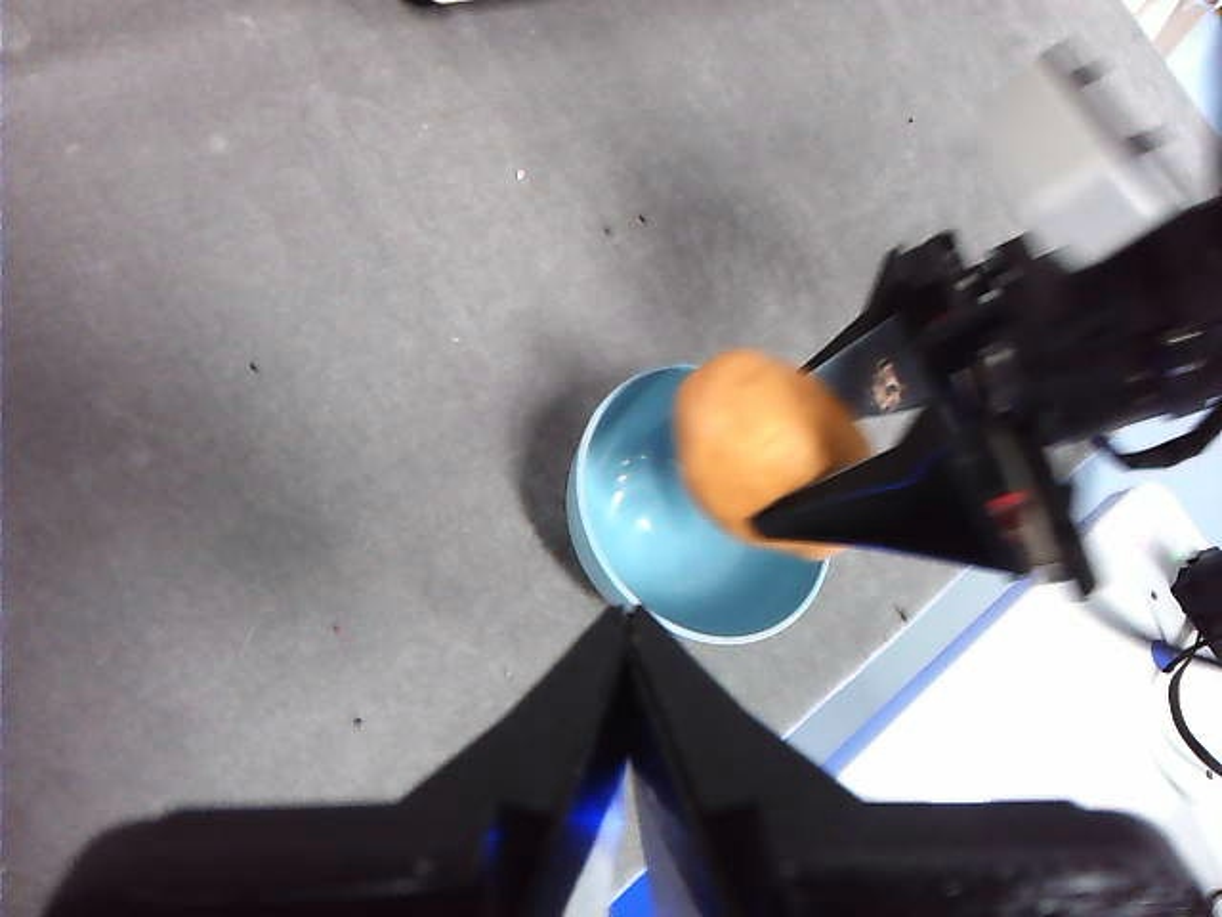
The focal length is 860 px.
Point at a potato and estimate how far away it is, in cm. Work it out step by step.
Location: (762, 446)
Endpoints: (741, 537), (790, 366)
Size in the image = sqrt((790 - 741)**2 + (537 - 366)**2) = 178 px
Actual size ~ 6.2 cm
Distance = focal length * actual size / size in the image = 860 * 6.2 / 178 = 30.0 cm
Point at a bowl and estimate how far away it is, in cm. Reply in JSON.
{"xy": [659, 537], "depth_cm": 39.9}
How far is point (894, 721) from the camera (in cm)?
42.5
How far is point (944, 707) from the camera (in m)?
0.439
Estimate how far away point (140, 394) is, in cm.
33.1
